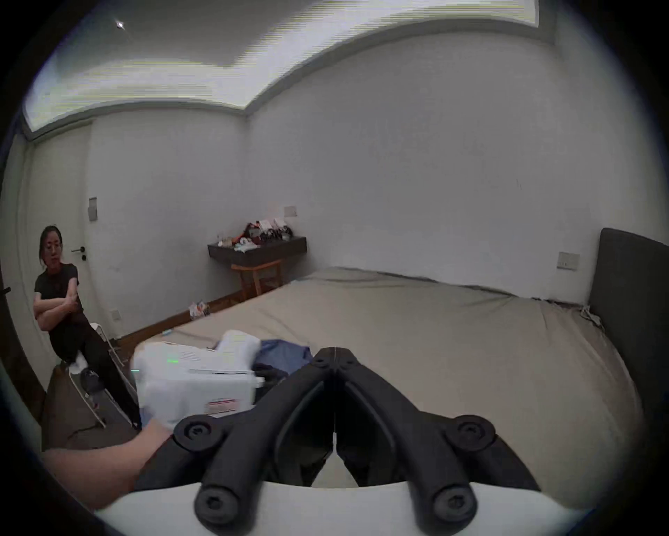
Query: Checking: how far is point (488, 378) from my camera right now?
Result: 40.7 cm
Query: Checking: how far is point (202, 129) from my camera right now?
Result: 152.2 cm
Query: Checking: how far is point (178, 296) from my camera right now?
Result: 164.2 cm
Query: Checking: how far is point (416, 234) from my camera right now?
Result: 118.6 cm
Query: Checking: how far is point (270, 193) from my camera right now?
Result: 191.5 cm
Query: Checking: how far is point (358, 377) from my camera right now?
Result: 7.9 cm
